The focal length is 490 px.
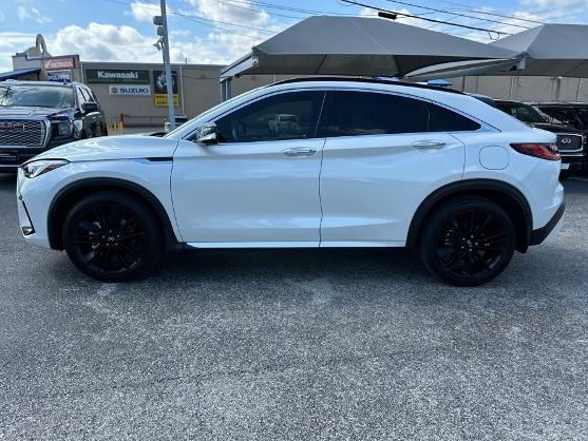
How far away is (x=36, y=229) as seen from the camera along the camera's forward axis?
13.7 feet

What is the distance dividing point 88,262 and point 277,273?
1693 mm

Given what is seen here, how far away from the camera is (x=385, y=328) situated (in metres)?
3.54

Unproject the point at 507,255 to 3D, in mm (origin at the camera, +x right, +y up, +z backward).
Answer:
(1864, -310, -4258)

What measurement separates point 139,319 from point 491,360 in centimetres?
250

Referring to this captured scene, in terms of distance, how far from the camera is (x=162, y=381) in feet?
9.35

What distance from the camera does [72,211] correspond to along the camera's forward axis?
4117mm

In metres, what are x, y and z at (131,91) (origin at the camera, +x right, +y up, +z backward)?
(-11.89, 9.45, -35.84)

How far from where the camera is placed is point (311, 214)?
4135 millimetres

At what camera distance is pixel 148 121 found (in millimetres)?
36421

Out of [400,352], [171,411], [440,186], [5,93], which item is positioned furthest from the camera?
[5,93]

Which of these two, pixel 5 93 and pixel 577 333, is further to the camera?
pixel 5 93

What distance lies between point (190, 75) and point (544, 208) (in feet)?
116

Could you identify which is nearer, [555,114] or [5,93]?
[5,93]

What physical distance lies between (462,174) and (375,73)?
1311 cm

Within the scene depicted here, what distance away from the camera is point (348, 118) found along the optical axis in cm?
416

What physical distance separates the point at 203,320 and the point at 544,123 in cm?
1019

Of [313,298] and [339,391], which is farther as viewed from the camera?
[313,298]

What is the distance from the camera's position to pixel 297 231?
13.6ft

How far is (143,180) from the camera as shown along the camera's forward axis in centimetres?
403

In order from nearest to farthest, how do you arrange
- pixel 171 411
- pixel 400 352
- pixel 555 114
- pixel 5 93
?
pixel 171 411
pixel 400 352
pixel 5 93
pixel 555 114

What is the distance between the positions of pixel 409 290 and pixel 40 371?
289 centimetres

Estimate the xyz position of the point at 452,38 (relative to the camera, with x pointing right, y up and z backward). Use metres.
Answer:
(4.00, 4.60, -12.42)
